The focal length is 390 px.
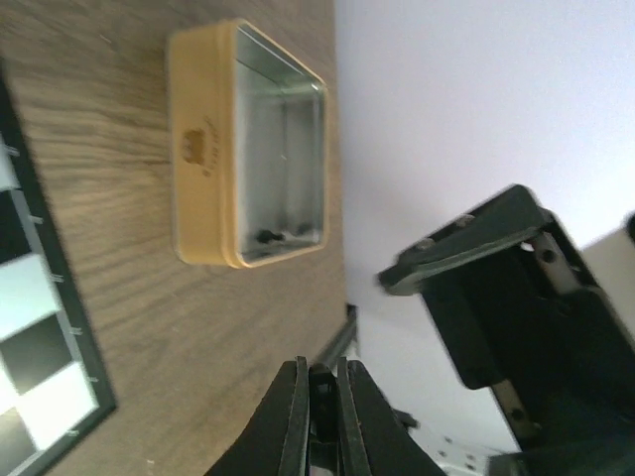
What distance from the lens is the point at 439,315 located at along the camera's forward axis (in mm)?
185

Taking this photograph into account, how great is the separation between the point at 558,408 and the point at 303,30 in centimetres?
50.1

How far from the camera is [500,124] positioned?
1.995ft

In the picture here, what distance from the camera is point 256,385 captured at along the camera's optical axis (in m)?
0.423

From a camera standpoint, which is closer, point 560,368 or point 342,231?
point 560,368

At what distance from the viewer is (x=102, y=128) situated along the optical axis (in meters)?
0.238

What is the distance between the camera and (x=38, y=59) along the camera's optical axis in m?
0.202

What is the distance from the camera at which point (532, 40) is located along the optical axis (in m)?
0.568

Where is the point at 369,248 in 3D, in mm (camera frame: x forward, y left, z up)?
(729, -90, -13)

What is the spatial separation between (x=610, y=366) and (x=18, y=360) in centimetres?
25.5

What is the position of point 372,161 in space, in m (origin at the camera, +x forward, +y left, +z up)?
(0.689, -0.090, 0.142)

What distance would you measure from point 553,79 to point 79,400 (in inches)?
26.83

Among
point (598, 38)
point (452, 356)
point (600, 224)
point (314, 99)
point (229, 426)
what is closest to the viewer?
point (452, 356)

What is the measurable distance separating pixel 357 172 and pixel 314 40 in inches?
9.44

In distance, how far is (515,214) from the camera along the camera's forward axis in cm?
14.8

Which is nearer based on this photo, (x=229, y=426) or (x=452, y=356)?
(x=452, y=356)

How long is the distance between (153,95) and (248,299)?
0.700 ft

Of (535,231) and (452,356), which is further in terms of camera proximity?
(452,356)

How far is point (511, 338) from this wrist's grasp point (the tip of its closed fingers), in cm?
11.1

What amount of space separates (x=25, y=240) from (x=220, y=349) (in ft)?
0.689

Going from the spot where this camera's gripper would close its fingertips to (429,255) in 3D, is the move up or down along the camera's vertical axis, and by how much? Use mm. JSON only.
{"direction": "up", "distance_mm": 30}

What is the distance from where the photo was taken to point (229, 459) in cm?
5.3

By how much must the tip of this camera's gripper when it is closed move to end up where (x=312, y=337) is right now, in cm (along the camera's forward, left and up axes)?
(47.0, 1.4, -10.5)

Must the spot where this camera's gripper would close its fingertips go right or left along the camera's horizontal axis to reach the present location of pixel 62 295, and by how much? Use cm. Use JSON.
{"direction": "left", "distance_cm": 13.7}

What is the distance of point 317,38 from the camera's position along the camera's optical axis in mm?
544

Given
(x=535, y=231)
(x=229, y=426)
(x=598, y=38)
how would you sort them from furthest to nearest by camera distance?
(x=598, y=38)
(x=229, y=426)
(x=535, y=231)

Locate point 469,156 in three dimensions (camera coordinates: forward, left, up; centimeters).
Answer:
(63.4, -24.3, 14.0)
